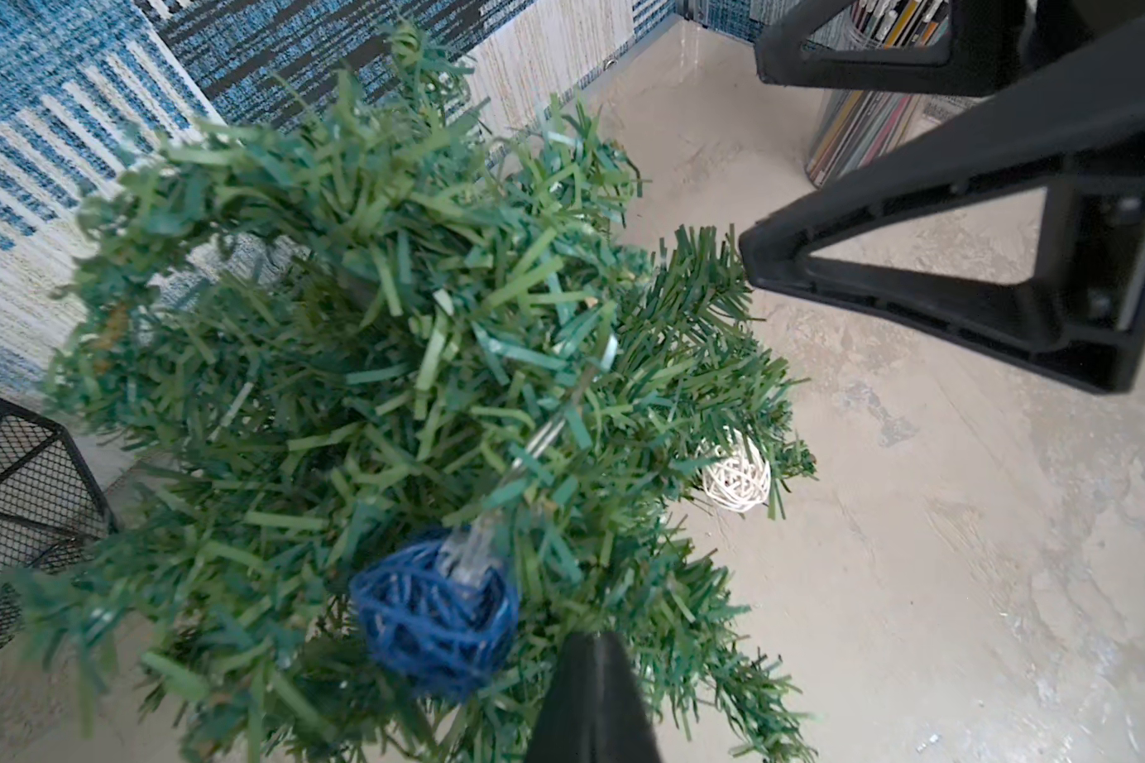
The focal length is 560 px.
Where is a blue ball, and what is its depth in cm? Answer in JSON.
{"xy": [438, 626], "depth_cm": 10.4}
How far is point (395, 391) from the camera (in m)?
0.116
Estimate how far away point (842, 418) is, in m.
0.442
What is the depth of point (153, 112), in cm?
39.8
